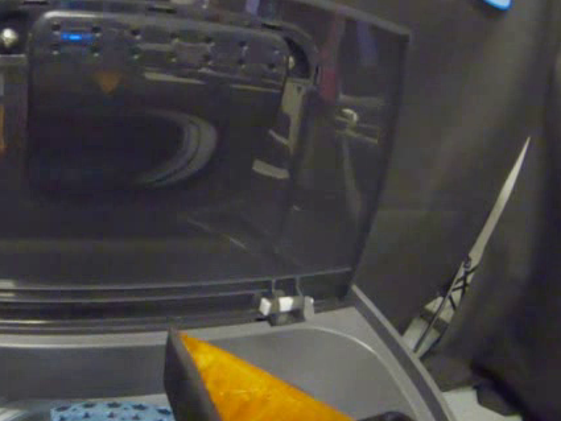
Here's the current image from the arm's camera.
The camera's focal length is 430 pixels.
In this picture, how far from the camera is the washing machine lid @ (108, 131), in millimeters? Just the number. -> 203
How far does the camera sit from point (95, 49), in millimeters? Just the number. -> 175
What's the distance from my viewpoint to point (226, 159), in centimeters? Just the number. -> 24.3
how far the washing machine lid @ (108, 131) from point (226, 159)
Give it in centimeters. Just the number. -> 6.9
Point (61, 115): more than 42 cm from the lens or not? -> no
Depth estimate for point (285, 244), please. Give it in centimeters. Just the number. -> 29.9
